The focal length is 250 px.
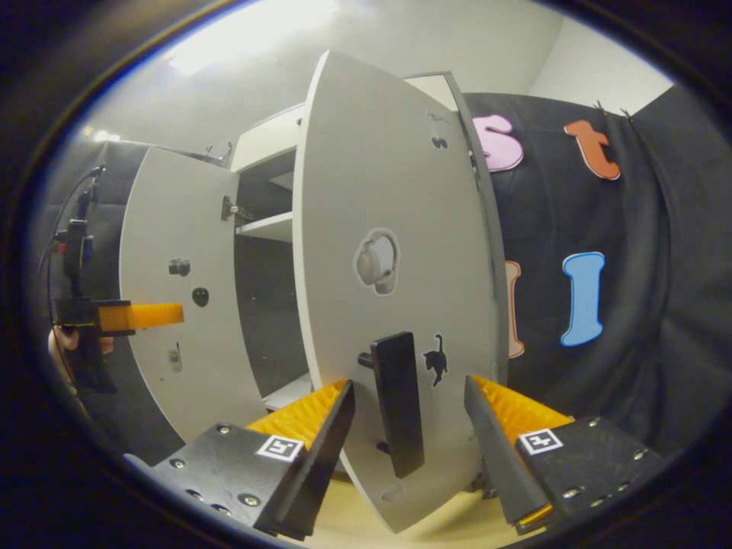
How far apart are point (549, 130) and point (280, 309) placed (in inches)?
39.12

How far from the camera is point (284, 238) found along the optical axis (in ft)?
2.105

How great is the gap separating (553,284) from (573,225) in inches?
7.48

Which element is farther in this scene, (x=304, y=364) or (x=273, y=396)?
(x=304, y=364)

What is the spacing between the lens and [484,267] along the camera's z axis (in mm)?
267

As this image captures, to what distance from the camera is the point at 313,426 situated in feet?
0.287

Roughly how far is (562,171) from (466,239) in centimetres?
55.2

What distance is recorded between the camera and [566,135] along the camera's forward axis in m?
0.443

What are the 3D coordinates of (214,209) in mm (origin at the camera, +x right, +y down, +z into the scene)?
(-315, -149, 419)

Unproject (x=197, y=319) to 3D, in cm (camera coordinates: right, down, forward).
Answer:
(-31.0, 8.7, 36.2)

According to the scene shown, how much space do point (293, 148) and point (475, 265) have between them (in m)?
0.431

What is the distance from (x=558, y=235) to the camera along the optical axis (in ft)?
1.566

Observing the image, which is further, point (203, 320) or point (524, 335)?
point (524, 335)

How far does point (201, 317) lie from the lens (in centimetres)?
37.4

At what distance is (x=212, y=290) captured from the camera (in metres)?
0.410

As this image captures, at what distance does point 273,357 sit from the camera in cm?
55.8

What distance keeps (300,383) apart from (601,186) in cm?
105.7

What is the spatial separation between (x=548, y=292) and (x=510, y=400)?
56.3 cm

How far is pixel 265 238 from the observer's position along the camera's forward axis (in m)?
0.595

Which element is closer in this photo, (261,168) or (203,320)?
(203,320)

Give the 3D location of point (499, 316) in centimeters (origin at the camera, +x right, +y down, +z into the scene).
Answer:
(16.8, 6.1, 27.2)
